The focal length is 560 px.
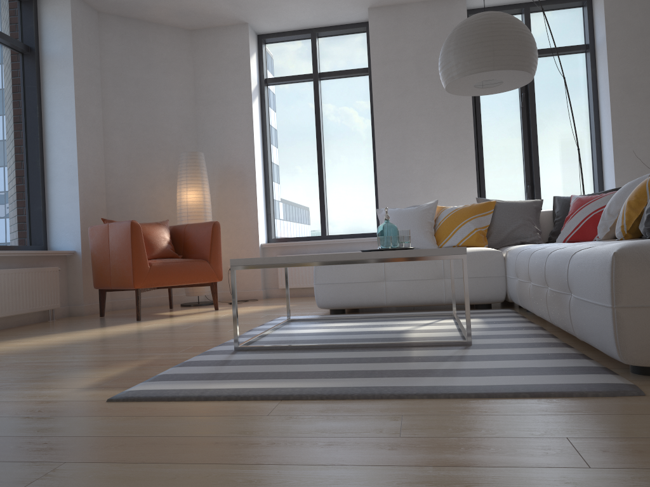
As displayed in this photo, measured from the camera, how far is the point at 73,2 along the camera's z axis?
17.2ft

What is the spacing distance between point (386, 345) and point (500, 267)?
1.65 meters

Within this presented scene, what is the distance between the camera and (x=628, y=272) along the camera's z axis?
1.73m

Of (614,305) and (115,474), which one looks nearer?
(115,474)

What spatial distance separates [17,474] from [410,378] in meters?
1.16

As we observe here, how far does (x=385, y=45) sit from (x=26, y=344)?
4.37 metres

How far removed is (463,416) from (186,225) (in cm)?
415

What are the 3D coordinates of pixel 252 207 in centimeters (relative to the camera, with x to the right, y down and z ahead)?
(-78, -39, 607)

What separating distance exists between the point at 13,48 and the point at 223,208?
243 cm

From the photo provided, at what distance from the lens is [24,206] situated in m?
5.11

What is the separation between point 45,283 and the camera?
4.70 m

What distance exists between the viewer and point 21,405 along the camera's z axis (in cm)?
185

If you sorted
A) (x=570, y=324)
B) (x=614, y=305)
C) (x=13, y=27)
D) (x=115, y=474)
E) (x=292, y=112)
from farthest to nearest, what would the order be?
(x=292, y=112) → (x=13, y=27) → (x=570, y=324) → (x=614, y=305) → (x=115, y=474)

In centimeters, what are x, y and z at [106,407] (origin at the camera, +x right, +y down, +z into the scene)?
(-68, 51, 176)

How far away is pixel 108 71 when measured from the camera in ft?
18.6

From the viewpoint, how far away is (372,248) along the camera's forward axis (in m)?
6.00

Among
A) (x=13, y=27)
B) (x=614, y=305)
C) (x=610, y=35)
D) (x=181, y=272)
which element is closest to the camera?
(x=614, y=305)

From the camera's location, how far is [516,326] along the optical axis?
2.97m

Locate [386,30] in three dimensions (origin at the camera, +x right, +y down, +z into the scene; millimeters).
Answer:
(643, -2214, 5851)

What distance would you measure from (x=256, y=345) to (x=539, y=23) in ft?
16.7

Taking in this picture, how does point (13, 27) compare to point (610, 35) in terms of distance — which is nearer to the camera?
point (13, 27)

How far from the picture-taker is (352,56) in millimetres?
6378

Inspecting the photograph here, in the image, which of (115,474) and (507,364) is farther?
(507,364)
